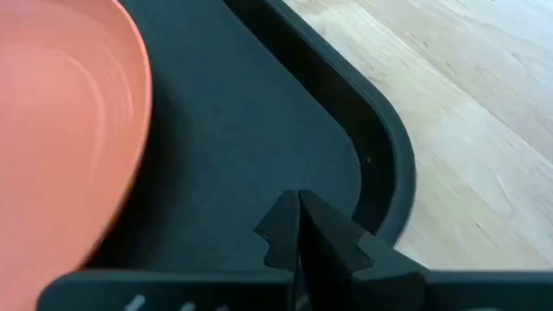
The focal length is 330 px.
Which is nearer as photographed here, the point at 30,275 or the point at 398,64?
the point at 30,275

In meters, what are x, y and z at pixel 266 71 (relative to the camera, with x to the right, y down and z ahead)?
(-0.006, -0.054, 0.207)

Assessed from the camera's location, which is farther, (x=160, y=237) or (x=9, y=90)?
(x=9, y=90)

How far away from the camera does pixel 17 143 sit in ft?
0.590

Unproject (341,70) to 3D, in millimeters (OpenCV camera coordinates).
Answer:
(36, -47, 182)

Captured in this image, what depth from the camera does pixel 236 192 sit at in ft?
0.569

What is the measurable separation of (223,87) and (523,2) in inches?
8.54

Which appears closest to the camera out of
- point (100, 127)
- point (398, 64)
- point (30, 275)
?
point (30, 275)

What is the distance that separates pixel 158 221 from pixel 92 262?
0.120 feet

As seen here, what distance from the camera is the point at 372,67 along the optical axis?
0.209m

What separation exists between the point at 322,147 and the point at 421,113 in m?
0.064

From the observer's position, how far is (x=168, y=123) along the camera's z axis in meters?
0.192

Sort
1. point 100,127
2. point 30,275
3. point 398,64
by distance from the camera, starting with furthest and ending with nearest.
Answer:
point 398,64
point 100,127
point 30,275

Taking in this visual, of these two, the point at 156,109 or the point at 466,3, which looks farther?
the point at 466,3

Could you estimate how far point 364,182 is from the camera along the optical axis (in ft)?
0.570

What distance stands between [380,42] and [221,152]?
0.423 ft

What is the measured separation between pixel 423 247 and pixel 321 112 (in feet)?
0.292

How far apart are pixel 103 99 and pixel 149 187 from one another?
0.061 m

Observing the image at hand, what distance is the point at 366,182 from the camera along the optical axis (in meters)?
0.173

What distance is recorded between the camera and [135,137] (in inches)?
6.21

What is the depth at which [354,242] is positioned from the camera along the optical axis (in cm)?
6.9

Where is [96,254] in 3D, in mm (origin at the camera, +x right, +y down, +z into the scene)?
(-90, 50, 160)

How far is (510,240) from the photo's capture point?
16.3 cm
